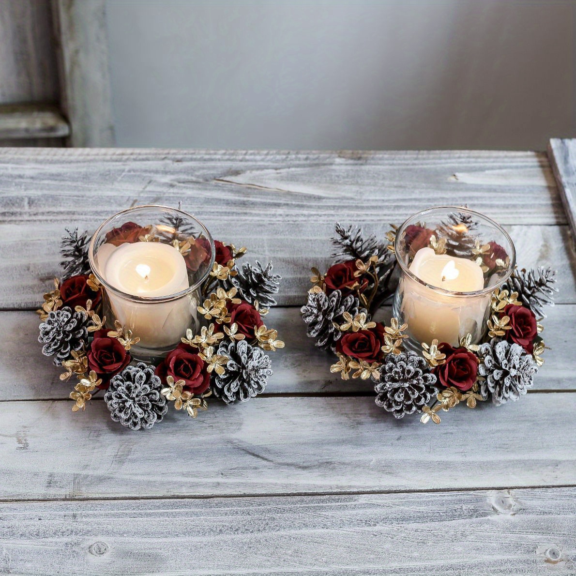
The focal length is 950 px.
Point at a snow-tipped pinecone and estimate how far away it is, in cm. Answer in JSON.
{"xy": [136, 397], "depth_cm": 57.5}
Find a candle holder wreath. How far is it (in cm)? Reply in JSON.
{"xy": [432, 314], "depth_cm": 59.3}
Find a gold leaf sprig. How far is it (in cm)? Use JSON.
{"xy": [184, 397], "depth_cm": 57.7}
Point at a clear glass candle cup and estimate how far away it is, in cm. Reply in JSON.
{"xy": [158, 270], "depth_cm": 60.0}
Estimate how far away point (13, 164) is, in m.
0.740
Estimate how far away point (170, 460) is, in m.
0.578
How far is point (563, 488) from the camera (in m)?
0.579
